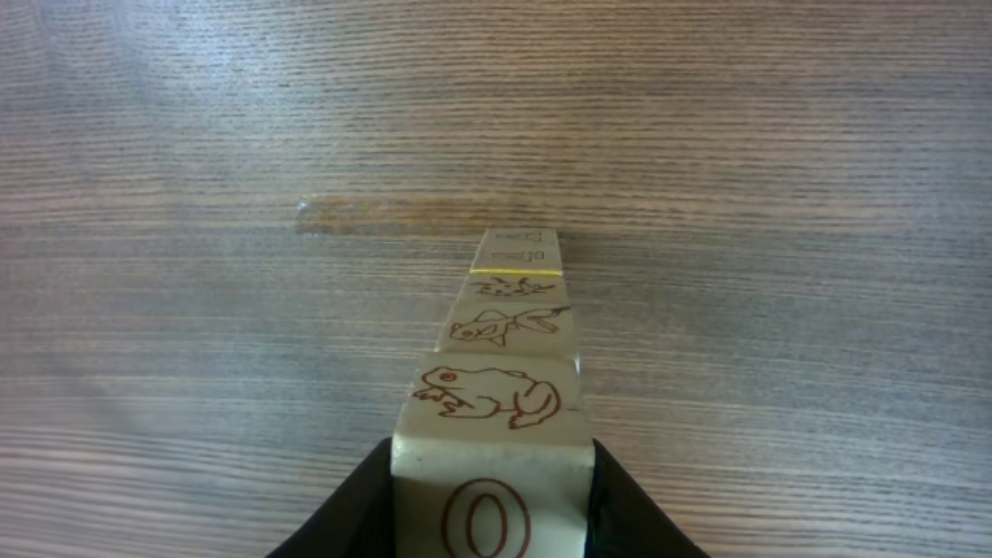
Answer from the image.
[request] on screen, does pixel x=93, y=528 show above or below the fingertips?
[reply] below
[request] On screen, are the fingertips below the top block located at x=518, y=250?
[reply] yes
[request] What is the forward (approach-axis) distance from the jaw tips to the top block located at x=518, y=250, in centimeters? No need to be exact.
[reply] 10
